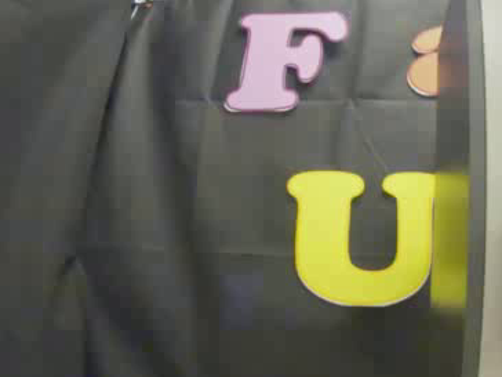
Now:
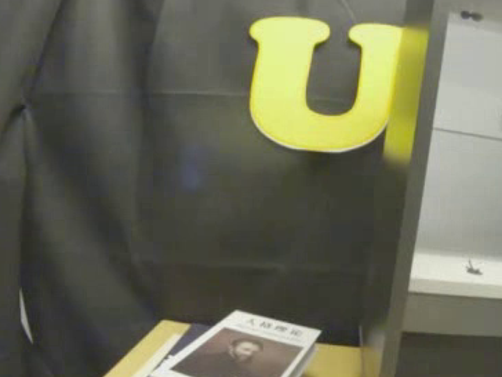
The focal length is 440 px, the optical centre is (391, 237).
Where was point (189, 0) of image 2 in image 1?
[224, 152]
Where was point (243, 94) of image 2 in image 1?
[288, 253]
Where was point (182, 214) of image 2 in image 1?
[242, 366]
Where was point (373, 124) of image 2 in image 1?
[416, 276]
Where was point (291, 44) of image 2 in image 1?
[328, 199]
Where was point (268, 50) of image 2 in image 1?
[307, 206]
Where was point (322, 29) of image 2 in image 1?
[356, 182]
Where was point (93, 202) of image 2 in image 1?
[151, 352]
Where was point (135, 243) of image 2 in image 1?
out of view
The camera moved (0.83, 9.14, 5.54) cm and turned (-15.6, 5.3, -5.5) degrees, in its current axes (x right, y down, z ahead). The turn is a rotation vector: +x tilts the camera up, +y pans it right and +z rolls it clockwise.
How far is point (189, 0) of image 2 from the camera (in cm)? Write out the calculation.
In image 1: (224, 152)
Lens distortion: too large to triangulate
Depth by eye: about 77.6 cm
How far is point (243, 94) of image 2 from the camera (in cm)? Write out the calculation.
In image 1: (288, 253)
Lens distortion: too large to triangulate
Depth by eye: about 82.9 cm
